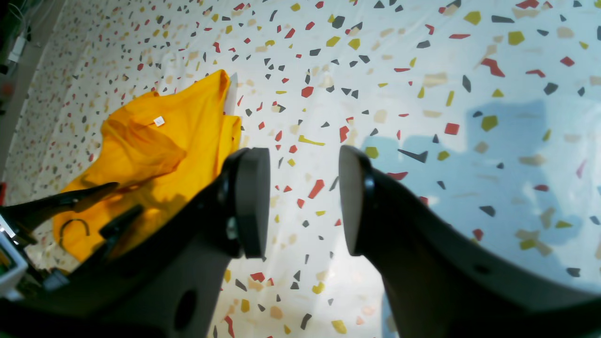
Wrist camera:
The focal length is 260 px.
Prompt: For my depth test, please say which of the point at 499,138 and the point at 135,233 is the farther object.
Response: The point at 135,233

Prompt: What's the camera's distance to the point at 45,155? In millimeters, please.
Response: 454 millimetres

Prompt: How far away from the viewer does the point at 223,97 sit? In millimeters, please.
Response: 312 millimetres

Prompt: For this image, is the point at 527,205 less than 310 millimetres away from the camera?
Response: Yes

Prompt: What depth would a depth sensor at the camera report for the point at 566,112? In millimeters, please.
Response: 186 millimetres

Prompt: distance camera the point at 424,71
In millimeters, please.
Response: 231 millimetres

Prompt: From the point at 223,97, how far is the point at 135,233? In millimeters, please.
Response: 204 millimetres

